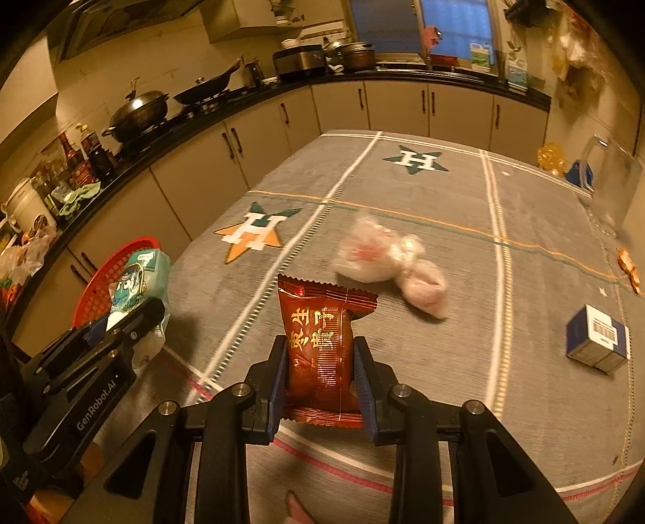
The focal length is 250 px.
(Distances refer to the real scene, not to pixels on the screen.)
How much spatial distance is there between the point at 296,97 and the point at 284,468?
156.6cm

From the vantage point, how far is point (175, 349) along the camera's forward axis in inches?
7.52

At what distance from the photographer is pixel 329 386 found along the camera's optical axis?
0.101 m

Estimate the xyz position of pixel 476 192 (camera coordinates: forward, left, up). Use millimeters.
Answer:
(268, -213, 115)

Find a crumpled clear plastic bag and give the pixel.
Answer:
(387,258)

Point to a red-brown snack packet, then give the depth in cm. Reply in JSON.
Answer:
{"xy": [323, 339], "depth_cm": 10.6}

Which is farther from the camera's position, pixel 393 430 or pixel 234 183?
pixel 234 183

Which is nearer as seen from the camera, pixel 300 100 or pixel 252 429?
pixel 252 429

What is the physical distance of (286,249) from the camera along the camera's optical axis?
246mm

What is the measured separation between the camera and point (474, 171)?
303 millimetres

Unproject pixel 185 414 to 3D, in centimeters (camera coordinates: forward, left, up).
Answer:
(6.6, 4.5, -4.6)

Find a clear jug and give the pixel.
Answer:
(613, 177)

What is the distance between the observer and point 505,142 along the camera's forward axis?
0.901 metres

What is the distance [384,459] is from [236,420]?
0.363ft

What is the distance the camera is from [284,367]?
0.319 feet

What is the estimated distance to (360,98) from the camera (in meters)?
1.157

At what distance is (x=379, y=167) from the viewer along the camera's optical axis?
335 millimetres

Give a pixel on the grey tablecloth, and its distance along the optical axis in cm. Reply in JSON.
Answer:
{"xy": [444, 202], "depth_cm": 26.2}

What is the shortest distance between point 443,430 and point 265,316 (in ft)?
0.539

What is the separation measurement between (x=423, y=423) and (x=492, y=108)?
1479mm

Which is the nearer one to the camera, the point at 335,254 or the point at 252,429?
the point at 252,429
